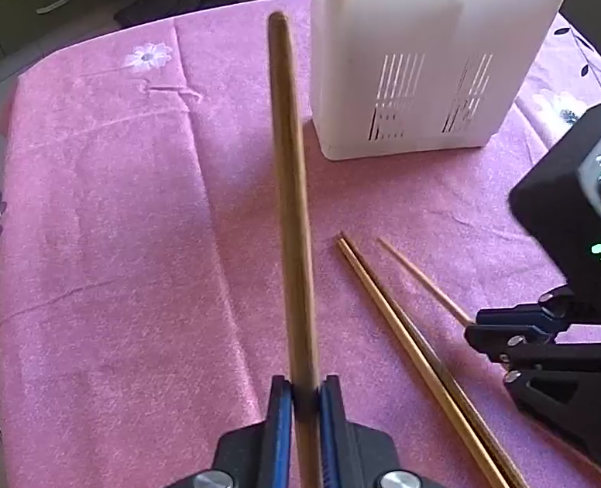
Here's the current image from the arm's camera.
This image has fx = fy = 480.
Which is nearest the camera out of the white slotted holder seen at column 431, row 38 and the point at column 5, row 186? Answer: the white slotted holder seen at column 431, row 38
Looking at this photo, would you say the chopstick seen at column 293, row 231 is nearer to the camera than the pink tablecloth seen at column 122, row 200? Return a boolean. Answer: true
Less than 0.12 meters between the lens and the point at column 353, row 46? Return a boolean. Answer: false
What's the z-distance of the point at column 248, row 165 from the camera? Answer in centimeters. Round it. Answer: approximately 33 centimeters
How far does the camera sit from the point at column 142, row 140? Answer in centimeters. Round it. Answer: approximately 34 centimeters
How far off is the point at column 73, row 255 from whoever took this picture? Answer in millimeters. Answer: approximately 291 millimeters
